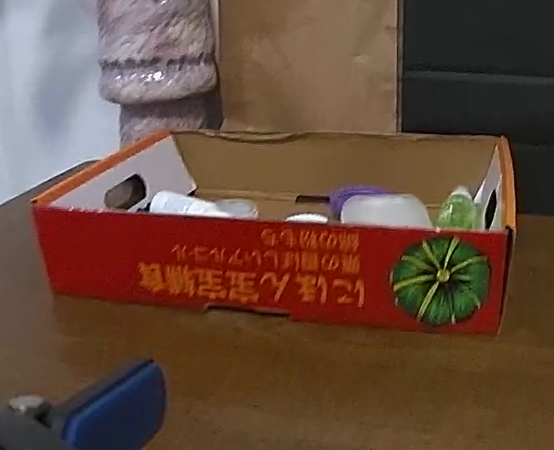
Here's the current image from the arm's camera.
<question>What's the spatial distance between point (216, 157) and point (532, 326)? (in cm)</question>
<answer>36.3 cm</answer>
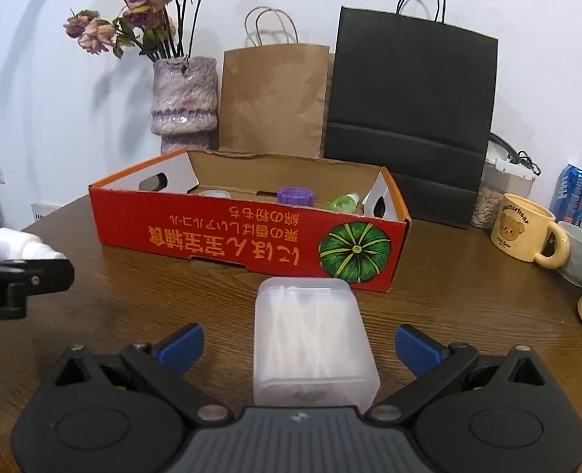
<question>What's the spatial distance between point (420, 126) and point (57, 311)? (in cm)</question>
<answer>49.8 cm</answer>
